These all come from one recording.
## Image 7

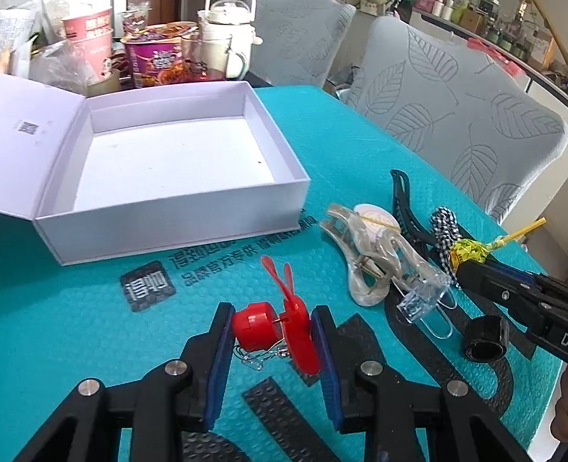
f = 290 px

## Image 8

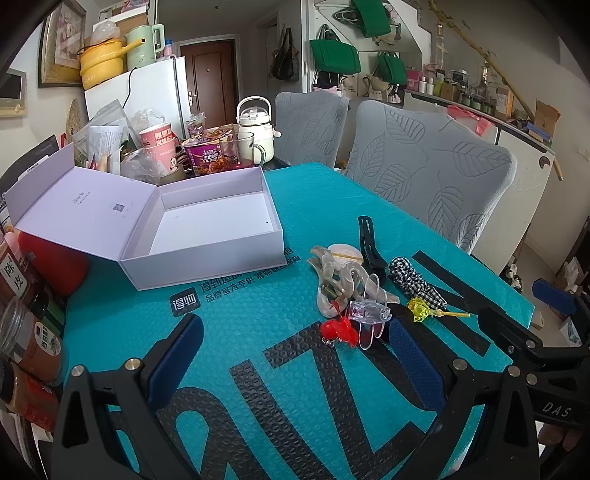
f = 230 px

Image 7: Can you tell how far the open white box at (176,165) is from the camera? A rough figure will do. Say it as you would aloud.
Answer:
thirty centimetres
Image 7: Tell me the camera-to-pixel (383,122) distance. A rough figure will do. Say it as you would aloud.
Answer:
fifty-four centimetres
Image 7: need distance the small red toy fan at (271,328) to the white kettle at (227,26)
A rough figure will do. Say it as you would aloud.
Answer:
fifty-four centimetres
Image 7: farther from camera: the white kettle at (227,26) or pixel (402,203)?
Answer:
the white kettle at (227,26)
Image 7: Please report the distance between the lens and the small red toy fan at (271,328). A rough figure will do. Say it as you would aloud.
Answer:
eleven centimetres
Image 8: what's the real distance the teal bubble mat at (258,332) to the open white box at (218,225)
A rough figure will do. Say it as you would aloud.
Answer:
twenty-one centimetres
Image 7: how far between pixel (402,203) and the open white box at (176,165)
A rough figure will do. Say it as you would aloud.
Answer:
twenty-five centimetres
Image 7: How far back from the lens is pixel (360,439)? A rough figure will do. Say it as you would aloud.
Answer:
sixteen centimetres
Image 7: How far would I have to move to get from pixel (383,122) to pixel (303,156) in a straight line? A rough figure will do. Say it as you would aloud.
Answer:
twenty-eight centimetres
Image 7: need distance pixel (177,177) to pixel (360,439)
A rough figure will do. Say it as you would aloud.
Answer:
twenty-nine centimetres
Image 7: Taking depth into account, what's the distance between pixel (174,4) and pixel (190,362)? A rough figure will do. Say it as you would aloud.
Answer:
four hundred seventeen centimetres
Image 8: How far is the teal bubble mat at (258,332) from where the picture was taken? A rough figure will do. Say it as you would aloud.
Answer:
twenty-three centimetres
